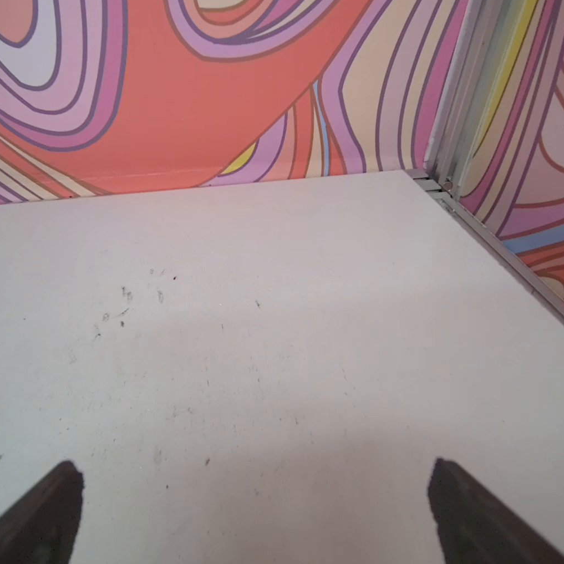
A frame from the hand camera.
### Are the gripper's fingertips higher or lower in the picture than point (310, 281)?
lower

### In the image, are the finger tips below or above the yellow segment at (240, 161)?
below

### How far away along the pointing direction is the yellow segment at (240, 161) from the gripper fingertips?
15 inches

